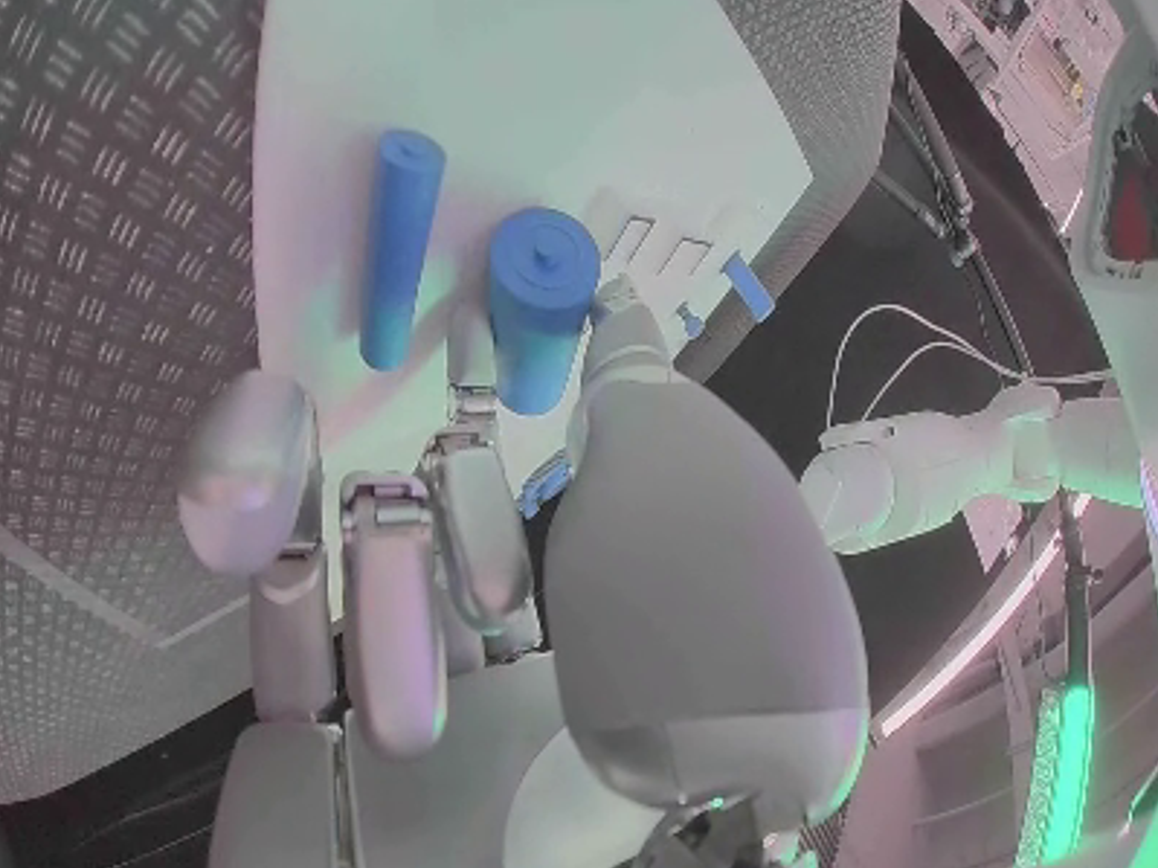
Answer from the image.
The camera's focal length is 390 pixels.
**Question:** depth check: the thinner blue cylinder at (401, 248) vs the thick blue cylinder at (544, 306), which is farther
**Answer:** Farther: the thick blue cylinder

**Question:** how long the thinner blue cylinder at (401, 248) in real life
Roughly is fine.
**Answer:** Probably 5 centimeters.

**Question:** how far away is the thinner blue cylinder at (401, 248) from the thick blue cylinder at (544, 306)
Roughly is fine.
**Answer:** Somewhere around 4 centimeters.

